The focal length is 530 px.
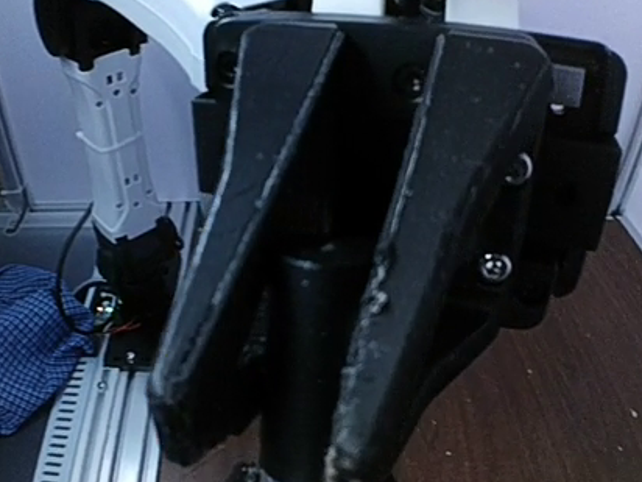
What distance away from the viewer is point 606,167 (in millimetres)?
112

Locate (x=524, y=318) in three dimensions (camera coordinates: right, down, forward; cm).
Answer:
(5.0, 2.0, 12.4)

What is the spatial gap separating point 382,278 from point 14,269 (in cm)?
71.9

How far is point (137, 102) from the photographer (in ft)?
1.46

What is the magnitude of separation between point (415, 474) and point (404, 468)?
0.01 m

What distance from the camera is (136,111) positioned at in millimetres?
448

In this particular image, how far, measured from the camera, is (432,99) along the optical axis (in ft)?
0.26

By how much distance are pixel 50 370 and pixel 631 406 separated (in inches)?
26.23

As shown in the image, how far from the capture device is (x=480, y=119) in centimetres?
7.7

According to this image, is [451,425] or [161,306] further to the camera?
[161,306]

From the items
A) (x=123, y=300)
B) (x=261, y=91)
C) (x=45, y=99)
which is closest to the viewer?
(x=261, y=91)

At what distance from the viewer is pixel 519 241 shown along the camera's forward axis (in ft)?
0.34

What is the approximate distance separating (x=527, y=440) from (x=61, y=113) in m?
0.73

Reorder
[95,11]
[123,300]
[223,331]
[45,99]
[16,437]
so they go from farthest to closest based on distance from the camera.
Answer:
[45,99] → [123,300] → [16,437] → [95,11] → [223,331]

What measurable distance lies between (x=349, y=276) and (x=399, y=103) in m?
0.05

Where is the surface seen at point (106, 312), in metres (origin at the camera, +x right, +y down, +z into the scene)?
(-0.264, 0.092, 0.616)

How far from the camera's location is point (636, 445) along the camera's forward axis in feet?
1.62

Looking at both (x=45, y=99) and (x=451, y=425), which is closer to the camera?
(x=451, y=425)

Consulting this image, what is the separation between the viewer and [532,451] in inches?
19.64

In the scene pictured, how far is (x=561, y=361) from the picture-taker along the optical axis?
590mm

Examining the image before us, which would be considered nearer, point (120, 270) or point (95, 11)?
point (95, 11)

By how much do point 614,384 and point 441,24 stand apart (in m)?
0.60

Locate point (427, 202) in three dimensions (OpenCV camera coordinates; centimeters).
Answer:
(1.4, -0.5, 6.8)
